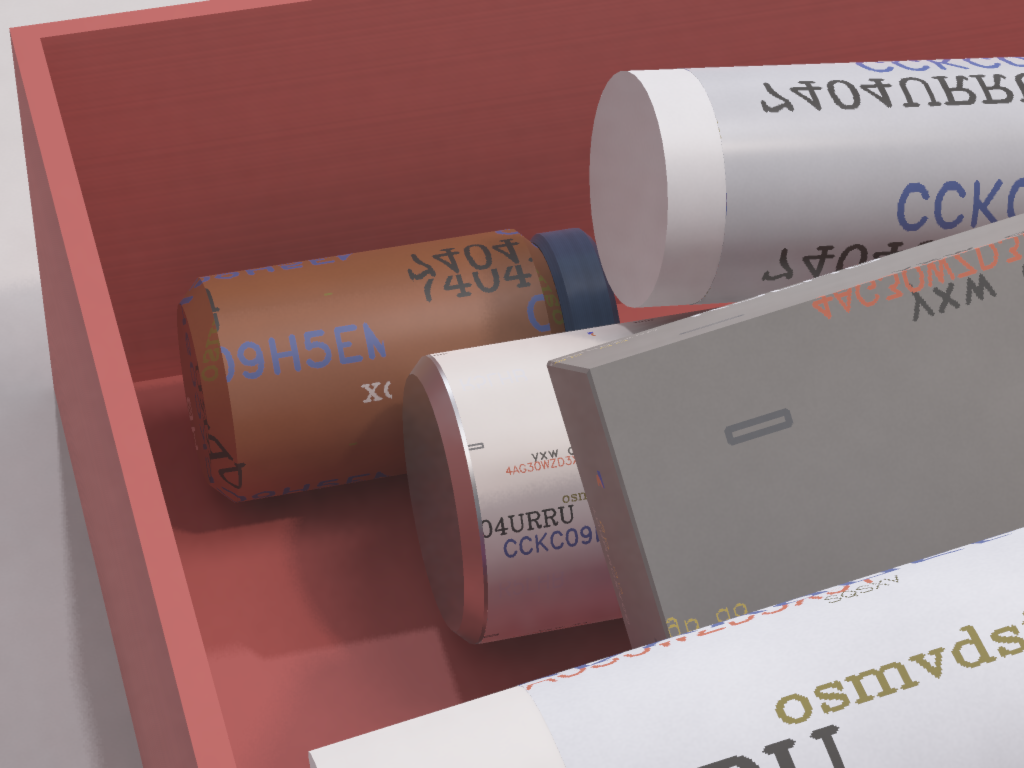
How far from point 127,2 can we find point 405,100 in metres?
0.235

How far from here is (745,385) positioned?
626 millimetres

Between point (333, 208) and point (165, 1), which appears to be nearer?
point (333, 208)

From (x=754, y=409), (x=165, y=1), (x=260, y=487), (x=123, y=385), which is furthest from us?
(x=165, y=1)

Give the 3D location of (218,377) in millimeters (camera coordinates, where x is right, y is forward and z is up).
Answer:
(-76, 790, 2)

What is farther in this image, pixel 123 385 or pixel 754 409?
pixel 123 385

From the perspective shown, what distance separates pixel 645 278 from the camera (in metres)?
0.753

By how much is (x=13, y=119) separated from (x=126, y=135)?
0.175 meters

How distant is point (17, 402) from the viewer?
2.850ft

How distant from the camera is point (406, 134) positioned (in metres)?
0.844

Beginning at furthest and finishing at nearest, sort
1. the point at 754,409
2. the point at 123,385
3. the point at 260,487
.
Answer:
the point at 260,487 > the point at 123,385 > the point at 754,409

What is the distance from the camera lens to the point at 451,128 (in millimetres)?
846

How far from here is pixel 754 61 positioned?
2.819 feet

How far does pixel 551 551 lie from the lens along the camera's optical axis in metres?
0.742

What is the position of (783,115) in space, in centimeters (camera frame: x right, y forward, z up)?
(6.6, 74.7, 6.6)

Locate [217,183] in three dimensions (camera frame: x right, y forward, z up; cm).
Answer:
(-8.1, 83.7, 5.5)

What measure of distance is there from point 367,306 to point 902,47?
18.1cm

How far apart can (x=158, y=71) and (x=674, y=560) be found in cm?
25.4

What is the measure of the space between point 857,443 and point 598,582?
137mm

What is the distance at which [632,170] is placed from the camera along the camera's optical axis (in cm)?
75.8

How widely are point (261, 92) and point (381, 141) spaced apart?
0.128 feet

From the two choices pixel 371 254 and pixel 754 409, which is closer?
pixel 754 409

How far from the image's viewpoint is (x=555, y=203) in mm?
871
